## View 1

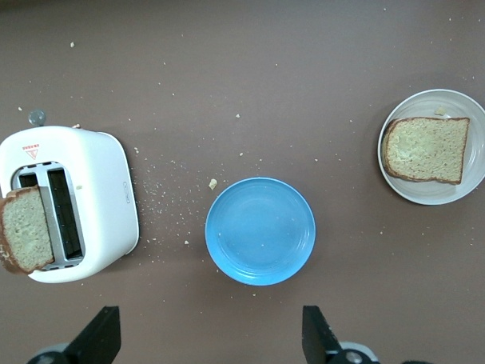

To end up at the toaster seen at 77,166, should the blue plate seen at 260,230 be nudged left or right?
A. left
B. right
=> A. left
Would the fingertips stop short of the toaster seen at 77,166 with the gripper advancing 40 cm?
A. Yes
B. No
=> B. No
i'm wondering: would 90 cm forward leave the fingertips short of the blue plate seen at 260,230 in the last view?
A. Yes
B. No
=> B. No
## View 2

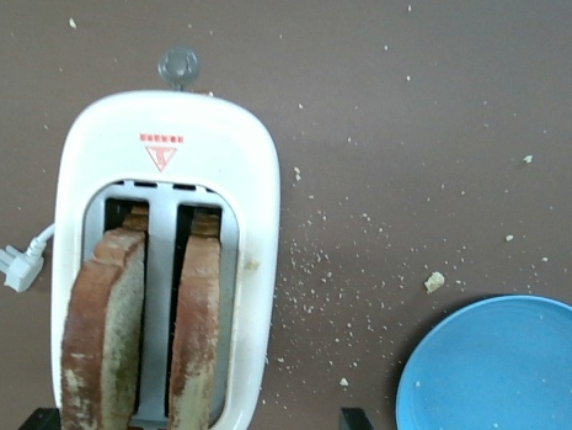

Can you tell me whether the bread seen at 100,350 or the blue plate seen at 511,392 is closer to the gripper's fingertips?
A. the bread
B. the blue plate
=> A. the bread
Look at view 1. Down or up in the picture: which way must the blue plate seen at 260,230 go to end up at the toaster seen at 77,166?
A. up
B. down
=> A. up
